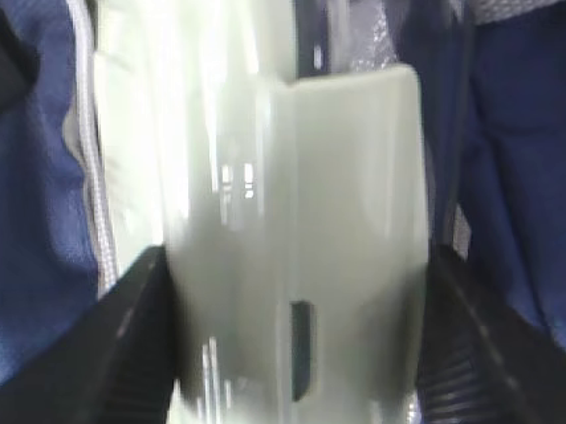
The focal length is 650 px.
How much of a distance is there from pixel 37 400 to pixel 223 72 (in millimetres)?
47

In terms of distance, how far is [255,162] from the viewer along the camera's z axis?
0.09m

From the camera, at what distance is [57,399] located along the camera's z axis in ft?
0.25

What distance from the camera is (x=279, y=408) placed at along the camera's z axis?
4.07 inches

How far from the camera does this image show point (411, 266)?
0.336 ft

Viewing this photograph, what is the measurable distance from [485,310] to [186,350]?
0.162 ft

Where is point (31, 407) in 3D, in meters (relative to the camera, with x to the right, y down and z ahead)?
(-0.027, 0.021, 0.074)

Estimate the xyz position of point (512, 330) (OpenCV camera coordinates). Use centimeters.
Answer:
(3.1, 1.6, 8.8)

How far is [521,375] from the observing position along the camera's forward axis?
0.08 meters

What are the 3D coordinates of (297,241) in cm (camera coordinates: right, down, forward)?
(0.2, 0.4, 9.4)

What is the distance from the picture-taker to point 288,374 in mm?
102

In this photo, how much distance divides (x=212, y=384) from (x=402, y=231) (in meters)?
0.04

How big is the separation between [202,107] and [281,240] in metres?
0.02

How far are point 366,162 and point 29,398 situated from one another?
51mm

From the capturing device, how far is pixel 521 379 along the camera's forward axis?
77 mm

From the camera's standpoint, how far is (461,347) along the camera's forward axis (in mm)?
93

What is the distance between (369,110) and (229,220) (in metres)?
0.03

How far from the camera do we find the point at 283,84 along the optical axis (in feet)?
0.29
